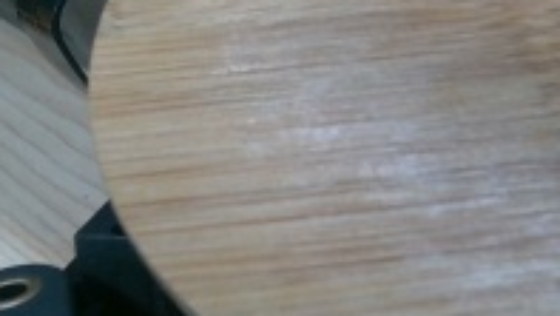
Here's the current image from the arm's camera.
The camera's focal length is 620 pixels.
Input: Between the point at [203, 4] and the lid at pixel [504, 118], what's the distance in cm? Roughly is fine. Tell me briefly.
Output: 4 centimetres or so.
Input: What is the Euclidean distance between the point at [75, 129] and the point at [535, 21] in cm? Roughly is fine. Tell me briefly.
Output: About 25 centimetres.
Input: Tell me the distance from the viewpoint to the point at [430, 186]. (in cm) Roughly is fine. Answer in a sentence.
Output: It's about 6 centimetres away.
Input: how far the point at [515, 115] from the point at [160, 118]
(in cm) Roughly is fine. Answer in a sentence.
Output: I get 4 centimetres.
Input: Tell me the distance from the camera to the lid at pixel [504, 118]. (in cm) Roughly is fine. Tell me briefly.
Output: Around 6 centimetres.
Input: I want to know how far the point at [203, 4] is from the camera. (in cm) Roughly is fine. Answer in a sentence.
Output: I'd say 8 centimetres.
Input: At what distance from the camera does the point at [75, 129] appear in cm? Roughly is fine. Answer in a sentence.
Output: The point at [75, 129] sits about 29 centimetres away.
